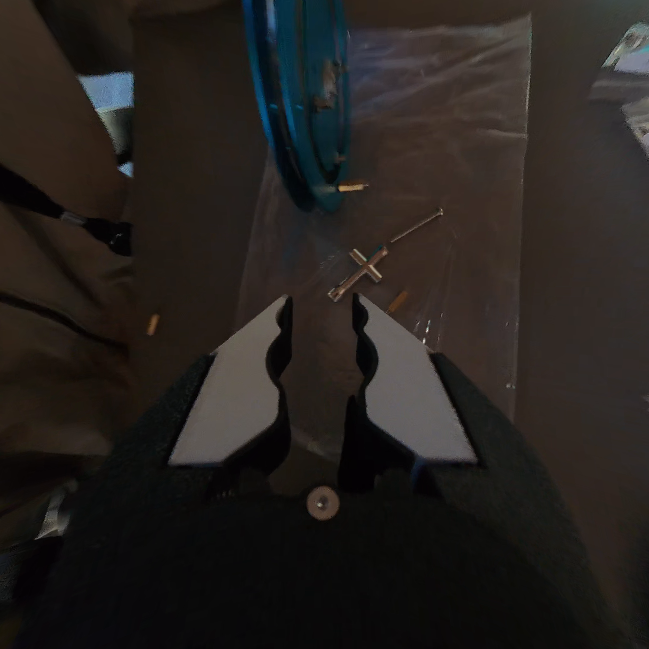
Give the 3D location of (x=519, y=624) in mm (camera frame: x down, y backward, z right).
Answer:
(41, -38, 27)

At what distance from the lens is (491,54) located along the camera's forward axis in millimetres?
197

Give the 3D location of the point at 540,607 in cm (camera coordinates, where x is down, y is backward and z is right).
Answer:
(4.0, -4.0, 3.1)

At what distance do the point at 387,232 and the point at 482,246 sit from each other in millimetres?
60

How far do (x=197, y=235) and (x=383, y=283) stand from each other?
0.465 ft

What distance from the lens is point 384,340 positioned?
100 millimetres

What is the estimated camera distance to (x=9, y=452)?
0.705ft

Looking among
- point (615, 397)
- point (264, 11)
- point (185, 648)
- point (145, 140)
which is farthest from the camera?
point (145, 140)

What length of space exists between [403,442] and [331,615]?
3.5 cm

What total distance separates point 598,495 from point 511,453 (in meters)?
0.136

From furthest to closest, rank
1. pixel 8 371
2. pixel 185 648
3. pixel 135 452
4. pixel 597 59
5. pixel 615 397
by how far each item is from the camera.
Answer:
pixel 8 371, pixel 597 59, pixel 615 397, pixel 135 452, pixel 185 648

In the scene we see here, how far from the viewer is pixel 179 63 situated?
24.5cm

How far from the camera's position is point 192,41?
9.74 inches

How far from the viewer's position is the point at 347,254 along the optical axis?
0.186 metres

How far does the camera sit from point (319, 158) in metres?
0.144

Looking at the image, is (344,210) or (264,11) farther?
(344,210)

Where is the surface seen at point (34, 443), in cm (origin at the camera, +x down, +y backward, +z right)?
(9.4, -22.2, -22.9)

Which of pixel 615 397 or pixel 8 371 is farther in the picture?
pixel 8 371

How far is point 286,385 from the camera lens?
17.7cm

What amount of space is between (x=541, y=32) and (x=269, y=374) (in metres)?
0.297

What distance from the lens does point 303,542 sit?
0.152 ft

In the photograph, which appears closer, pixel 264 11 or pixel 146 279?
pixel 264 11

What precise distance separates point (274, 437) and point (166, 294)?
0.579ft
